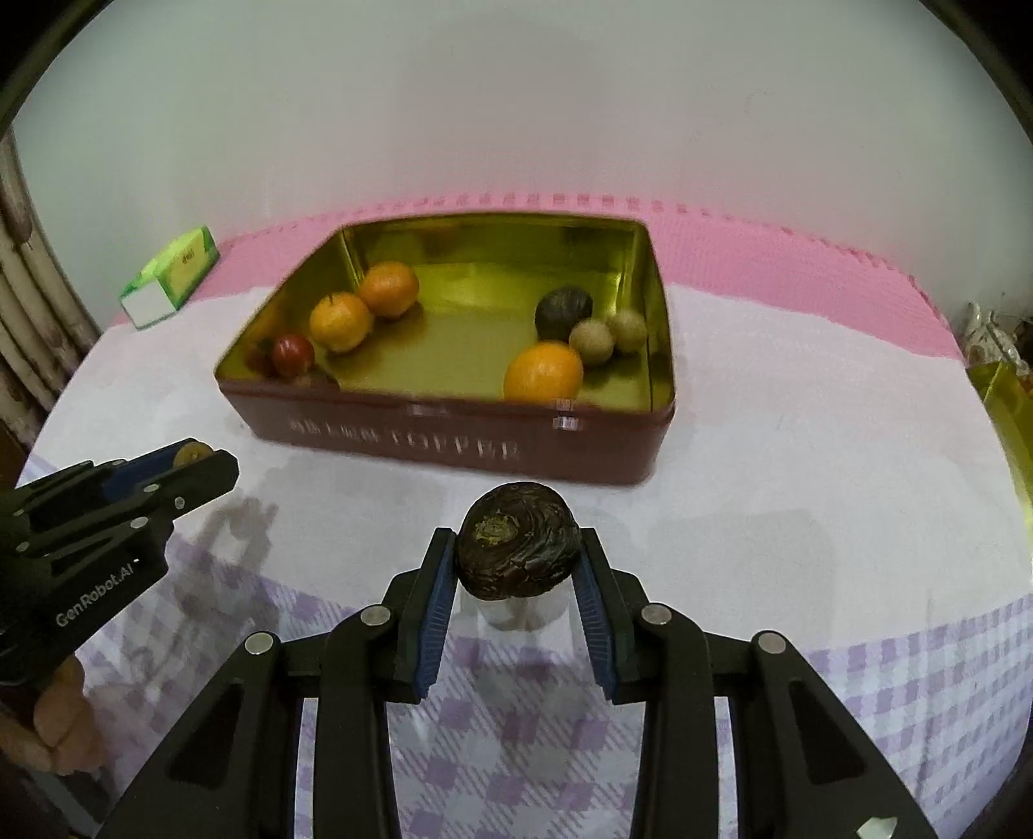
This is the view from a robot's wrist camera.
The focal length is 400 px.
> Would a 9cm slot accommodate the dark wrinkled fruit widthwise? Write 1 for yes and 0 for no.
1
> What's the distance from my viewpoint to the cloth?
~15.1cm.
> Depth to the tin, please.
~17.1cm.
